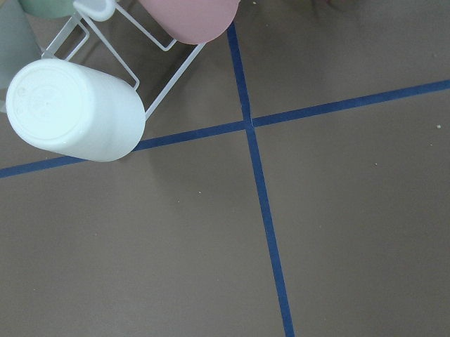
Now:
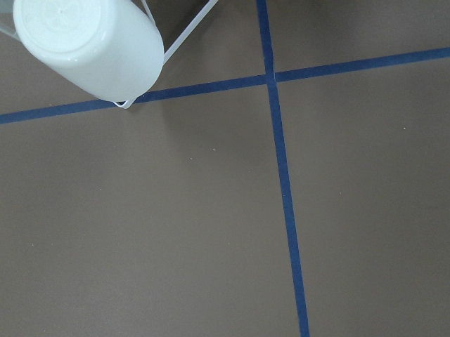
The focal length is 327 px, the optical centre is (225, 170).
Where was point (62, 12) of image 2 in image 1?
[48, 104]
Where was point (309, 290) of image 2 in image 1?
[296, 320]
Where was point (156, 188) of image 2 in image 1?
[147, 231]
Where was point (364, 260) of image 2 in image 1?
[347, 289]
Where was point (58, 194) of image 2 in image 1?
[56, 240]
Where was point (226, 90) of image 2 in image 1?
[207, 137]
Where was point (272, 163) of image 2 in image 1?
[254, 203]
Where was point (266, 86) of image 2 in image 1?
[244, 131]
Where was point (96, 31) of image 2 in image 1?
[79, 118]
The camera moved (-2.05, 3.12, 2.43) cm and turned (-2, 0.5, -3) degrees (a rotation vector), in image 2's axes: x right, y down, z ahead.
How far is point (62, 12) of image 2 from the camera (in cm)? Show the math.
Same point in image 1: (48, 104)
Lens distortion: small
Corrected for the turn = (48, 104) rotated by (2, -0.5, 3) degrees = (47, 82)
Disparity in y = 82 - 12 = 70 px
Pixels from centre = 82 - 170 = -88 px
Depth = (focal length * move down - pixels from centre * move ahead) / disparity = (327 * 3.12 - (-88) * 2.43) / 70 = (1020.24 - (-213.84)) / 70 = 1234.08 / 70 = 17.6 cm
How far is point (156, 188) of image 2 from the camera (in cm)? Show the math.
Same point in image 1: (147, 231)
Lens distortion: small
Corrected for the turn = (147, 231) rotated by (2, -0.5, 3) degrees = (142, 215)
Disparity in y = 215 - 188 = 27 px
Pixels from centre = 215 - 170 = 45 px
Depth = (focal length * move down - pixels from centre * move ahead) / disparity = (327 * 3.12 - 45 * 2.43) / 27 = (1020.24 - 109.35) / 27 = 910.89 / 27 = 33.7 cm
